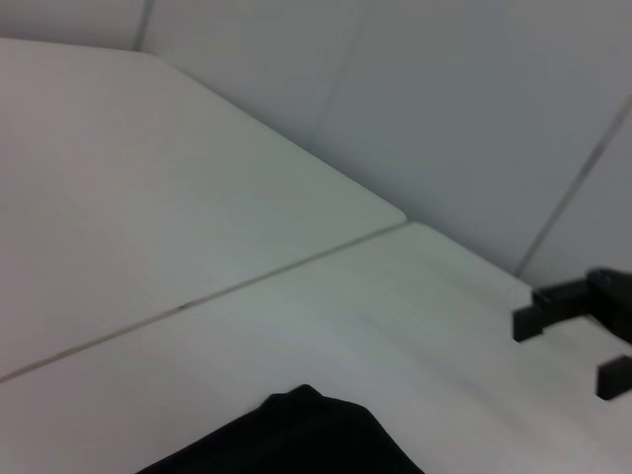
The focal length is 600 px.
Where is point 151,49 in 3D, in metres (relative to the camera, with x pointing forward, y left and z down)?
(1.078, 0.280, -0.338)

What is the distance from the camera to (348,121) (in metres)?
0.933

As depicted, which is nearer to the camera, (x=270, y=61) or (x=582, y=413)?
(x=582, y=413)

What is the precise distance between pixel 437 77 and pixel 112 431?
66.7 cm

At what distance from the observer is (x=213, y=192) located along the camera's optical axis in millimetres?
698

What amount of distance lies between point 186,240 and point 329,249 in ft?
0.579

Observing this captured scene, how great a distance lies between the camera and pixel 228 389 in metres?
0.427

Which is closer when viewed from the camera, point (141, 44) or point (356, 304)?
point (356, 304)

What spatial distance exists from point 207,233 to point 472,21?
477 millimetres

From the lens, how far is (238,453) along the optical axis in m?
0.377

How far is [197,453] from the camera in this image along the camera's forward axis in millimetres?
367

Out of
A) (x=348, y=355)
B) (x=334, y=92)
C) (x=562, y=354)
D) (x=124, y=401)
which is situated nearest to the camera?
(x=124, y=401)

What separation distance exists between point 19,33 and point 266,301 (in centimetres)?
62.9

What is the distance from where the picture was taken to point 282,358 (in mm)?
480

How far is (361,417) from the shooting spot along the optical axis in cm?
44.6

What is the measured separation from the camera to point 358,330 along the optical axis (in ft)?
1.847

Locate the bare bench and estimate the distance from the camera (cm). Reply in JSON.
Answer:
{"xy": [149, 227], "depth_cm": 57.5}

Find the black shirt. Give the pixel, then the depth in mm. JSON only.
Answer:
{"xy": [297, 434], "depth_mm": 408}

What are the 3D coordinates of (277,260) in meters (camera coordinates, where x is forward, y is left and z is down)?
(0.617, 0.032, 0.021)
